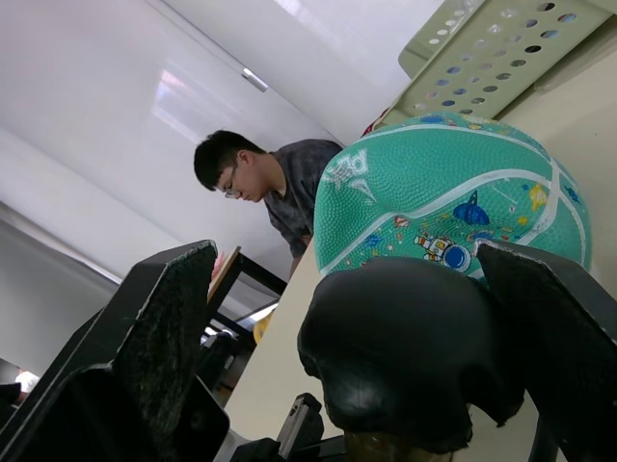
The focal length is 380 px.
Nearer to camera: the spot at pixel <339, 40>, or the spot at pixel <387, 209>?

Checking the spot at pixel <339, 40> against the spot at pixel <387, 209>, the one with less depth is the spot at pixel <387, 209>.

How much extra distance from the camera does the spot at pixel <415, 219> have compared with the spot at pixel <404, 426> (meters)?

The range offset of the spot at pixel <415, 219> beyond the spot at pixel <404, 426> is 0.165m.

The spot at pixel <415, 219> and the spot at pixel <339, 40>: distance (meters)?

distance from the spot at pixel <415, 219> to the spot at pixel <339, 40> is roughly 0.741m

